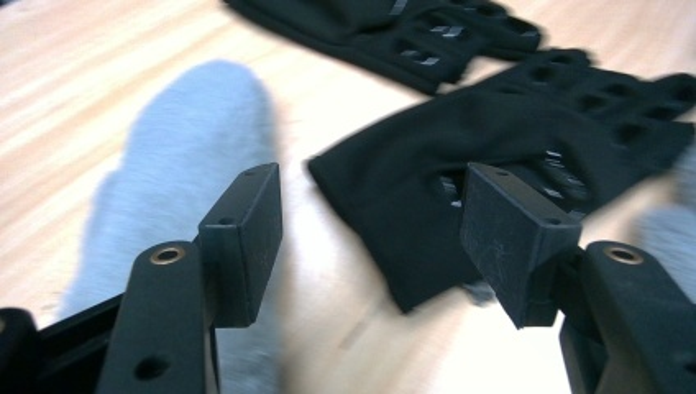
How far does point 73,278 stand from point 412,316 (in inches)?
6.45

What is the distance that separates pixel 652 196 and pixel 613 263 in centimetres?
16.6

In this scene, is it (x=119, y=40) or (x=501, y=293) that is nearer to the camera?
(x=501, y=293)

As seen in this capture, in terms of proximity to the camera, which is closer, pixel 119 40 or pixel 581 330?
pixel 581 330

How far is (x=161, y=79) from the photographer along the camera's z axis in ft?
0.77

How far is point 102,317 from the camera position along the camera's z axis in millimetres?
65

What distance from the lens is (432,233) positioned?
16.4 cm

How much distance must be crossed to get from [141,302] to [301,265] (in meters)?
0.12

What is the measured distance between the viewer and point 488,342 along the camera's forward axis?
154 millimetres

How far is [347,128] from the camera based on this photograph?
0.698ft

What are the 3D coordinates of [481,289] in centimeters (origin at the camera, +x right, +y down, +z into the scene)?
(6.3, 4.4, 16.5)

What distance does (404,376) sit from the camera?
0.15m

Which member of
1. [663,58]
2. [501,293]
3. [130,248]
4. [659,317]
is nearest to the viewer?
[659,317]

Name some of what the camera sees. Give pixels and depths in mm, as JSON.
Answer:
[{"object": "black glove", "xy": [501, 140], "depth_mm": 182}]

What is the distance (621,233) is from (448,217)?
90mm

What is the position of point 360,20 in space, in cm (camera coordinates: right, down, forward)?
(0.9, -11.6, 23.4)

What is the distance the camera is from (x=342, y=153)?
0.18 m

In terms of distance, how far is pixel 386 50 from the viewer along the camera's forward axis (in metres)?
0.22
